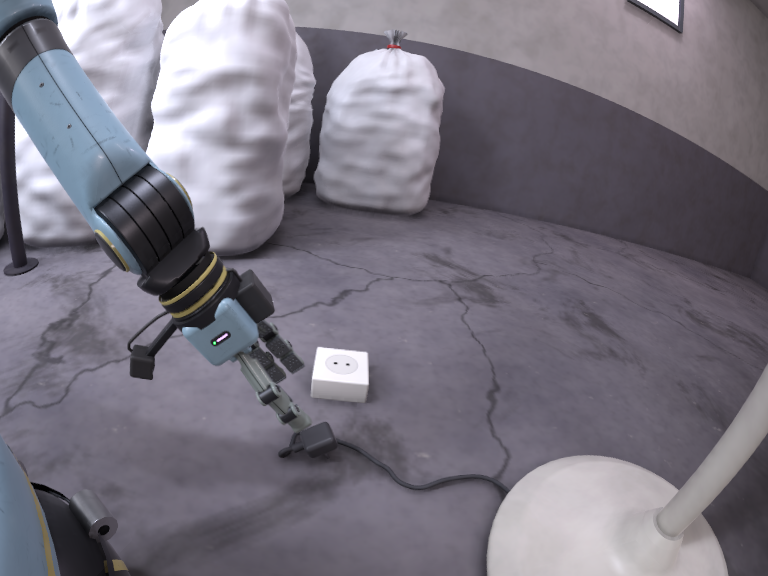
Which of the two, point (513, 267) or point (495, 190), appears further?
point (495, 190)

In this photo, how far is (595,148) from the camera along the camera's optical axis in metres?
2.119

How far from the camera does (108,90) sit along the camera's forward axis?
2.372 feet

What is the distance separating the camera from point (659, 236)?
94.89 inches

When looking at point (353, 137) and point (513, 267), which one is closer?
point (513, 267)

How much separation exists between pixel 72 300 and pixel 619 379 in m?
1.227

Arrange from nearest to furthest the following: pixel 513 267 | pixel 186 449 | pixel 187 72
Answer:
pixel 186 449 < pixel 187 72 < pixel 513 267

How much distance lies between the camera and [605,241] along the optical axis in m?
2.181

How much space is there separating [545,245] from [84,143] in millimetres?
1807

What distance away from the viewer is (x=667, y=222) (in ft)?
7.748

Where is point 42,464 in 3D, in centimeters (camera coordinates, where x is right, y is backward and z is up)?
(-43.3, -29.2, -22.4)

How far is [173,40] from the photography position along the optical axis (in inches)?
26.69

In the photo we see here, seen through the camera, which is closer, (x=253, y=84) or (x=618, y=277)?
(x=253, y=84)

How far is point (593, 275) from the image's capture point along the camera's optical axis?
138.5cm

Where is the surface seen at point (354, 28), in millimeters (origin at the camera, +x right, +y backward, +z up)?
(-169, -1777, 1488)

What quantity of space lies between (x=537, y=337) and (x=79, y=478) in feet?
2.967

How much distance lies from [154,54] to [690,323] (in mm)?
2062

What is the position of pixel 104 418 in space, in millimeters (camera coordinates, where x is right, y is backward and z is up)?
(-391, -397, -183)

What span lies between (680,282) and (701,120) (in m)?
1.614

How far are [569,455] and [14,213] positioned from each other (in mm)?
1339

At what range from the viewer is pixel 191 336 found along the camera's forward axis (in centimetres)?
26.9

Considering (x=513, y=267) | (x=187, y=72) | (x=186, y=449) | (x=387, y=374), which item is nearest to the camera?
(x=186, y=449)

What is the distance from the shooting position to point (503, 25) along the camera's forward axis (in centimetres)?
178.3
